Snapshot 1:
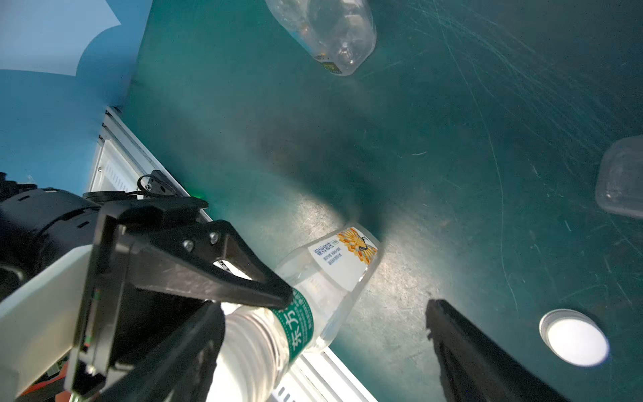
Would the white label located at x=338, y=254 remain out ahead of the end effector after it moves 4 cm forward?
yes

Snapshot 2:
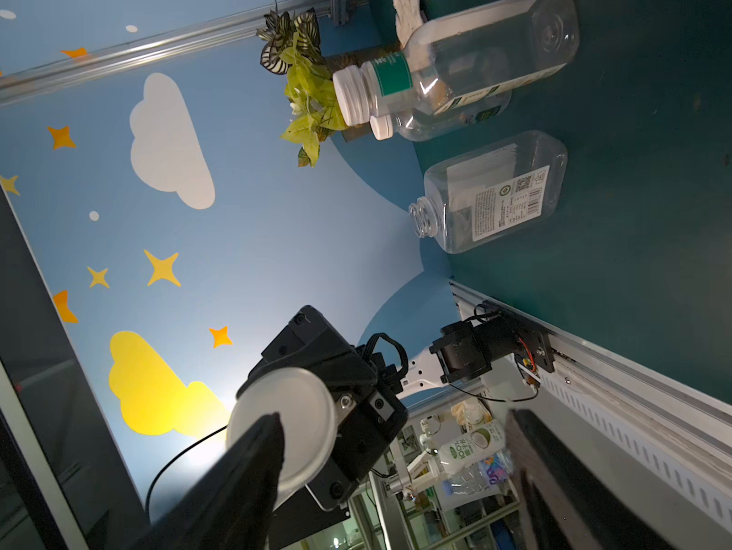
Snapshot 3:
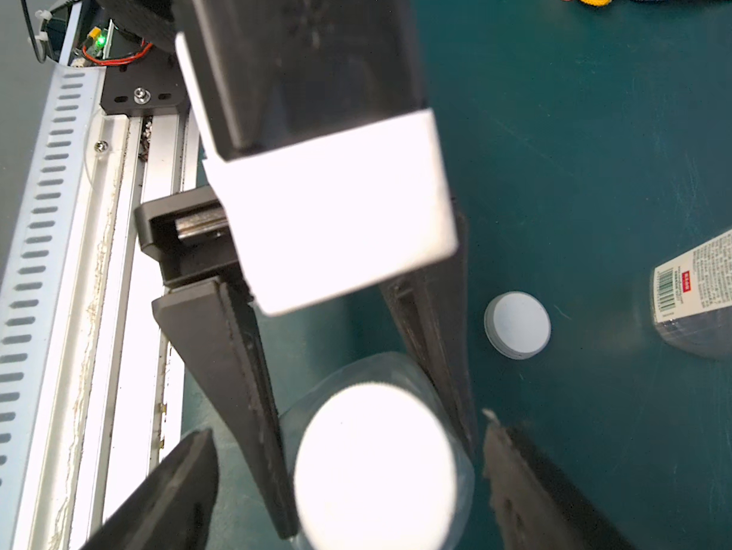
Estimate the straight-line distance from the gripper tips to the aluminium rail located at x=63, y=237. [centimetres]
about 29 cm

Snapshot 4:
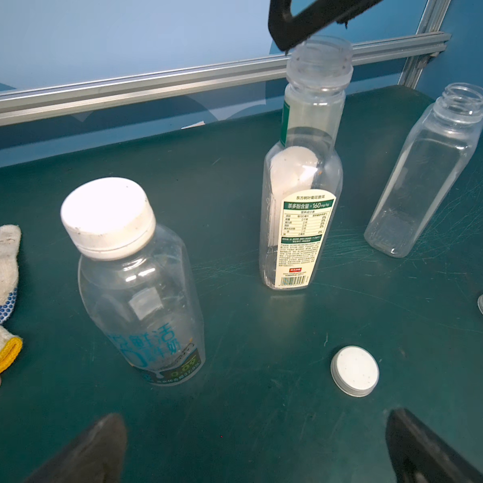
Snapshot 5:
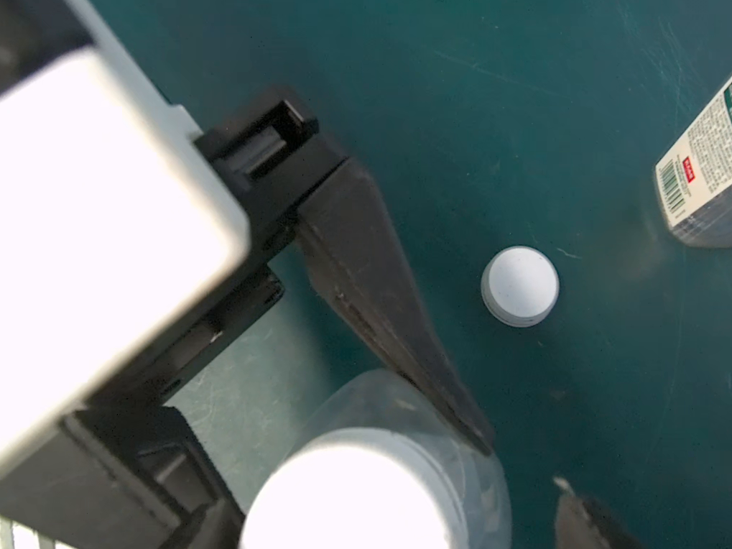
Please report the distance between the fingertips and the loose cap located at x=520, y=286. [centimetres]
about 19 cm

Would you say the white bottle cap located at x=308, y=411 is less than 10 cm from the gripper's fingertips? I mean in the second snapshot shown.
yes

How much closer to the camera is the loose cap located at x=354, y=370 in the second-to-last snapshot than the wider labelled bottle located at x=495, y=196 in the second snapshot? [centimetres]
8 cm

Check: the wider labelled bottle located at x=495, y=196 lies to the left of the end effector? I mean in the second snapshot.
no

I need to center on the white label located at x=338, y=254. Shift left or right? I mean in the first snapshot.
right

